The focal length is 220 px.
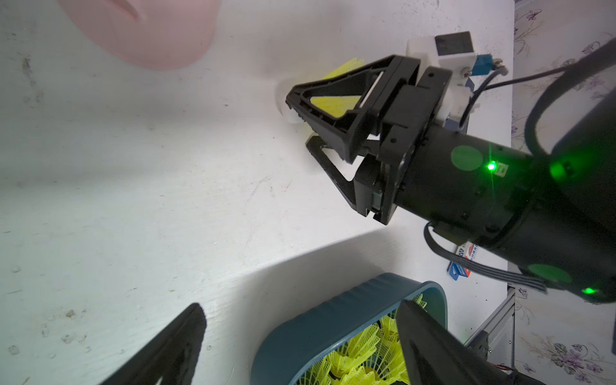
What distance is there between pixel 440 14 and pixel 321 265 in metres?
0.405

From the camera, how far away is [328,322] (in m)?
0.203

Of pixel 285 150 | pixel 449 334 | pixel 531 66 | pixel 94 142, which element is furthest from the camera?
pixel 531 66

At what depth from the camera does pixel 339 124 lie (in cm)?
14.4

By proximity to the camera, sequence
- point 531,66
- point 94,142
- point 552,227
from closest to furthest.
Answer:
point 552,227
point 94,142
point 531,66

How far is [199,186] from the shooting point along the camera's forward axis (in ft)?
0.560

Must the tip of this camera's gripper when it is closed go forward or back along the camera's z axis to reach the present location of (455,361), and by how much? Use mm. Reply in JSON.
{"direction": "back", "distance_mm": 33}

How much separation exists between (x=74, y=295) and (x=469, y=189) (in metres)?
0.247

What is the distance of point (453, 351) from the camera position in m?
0.065

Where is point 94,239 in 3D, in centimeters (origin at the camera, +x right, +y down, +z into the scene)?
(-13.7, 3.0, 14.1)

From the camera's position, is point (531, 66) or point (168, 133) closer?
point (168, 133)

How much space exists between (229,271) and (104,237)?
0.089 meters

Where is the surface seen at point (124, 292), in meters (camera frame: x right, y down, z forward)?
(-0.126, 0.067, 0.150)

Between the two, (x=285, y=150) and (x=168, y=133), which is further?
(x=285, y=150)

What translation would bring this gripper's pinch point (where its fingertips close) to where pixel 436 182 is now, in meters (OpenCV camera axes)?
(0.076, -0.055, 0.030)

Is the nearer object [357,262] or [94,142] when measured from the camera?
[94,142]

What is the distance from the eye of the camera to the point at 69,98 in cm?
13.1

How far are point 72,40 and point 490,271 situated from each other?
27.9 centimetres

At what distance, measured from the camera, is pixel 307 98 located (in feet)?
0.548

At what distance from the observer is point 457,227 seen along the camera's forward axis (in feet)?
0.397

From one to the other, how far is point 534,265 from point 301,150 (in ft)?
0.579

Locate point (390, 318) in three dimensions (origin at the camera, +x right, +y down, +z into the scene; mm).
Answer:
(103, 144, 258)

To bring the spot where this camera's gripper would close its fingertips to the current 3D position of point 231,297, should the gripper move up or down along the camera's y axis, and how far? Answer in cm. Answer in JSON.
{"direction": "down", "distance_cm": 3.9}

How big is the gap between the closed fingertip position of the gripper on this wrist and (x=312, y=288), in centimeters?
14.9

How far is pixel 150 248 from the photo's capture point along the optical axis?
6.18 inches

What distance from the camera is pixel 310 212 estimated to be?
22.8cm

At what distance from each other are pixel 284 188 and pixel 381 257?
0.176 metres
